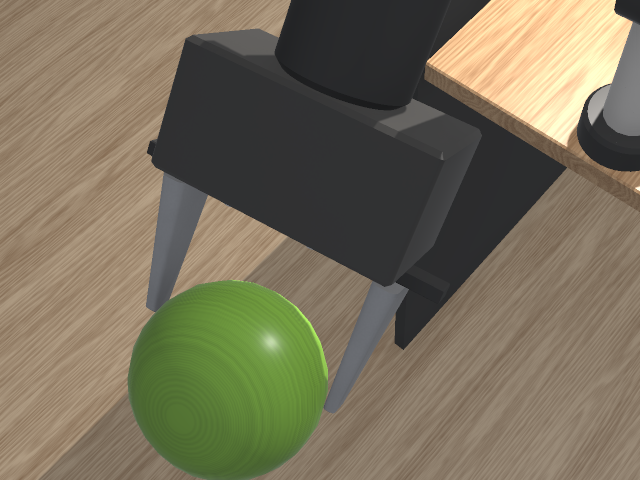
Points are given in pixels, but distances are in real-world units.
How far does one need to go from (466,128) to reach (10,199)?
1571 millimetres

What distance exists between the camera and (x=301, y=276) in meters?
1.610

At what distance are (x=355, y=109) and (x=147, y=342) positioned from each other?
121 mm

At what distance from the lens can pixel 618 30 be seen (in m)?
0.906

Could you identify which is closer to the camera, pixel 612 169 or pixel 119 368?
pixel 612 169

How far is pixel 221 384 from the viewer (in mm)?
314

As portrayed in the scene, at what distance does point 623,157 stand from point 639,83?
8.1cm

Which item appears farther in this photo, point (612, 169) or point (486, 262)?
point (486, 262)

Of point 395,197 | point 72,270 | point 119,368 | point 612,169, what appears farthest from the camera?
point 72,270

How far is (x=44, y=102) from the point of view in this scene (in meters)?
1.855

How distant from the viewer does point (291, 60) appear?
287mm

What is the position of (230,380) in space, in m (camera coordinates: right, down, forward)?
(-0.032, 0.050, 0.314)

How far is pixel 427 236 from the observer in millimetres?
311

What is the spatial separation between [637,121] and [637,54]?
79 mm

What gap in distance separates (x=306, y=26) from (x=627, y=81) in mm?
541

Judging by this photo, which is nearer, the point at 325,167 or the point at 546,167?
the point at 325,167

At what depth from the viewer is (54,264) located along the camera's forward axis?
65.11 inches

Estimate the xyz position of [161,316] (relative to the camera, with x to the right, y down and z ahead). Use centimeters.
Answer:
(-6.1, 2.9, 33.6)

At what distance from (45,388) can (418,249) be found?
1349mm

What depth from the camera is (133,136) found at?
1795mm

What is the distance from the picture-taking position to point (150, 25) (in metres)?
1.949

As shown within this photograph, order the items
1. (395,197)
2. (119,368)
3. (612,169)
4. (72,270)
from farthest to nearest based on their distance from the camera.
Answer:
(72,270), (119,368), (612,169), (395,197)

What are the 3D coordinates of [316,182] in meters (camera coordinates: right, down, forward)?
(-0.001, -0.019, 0.291)
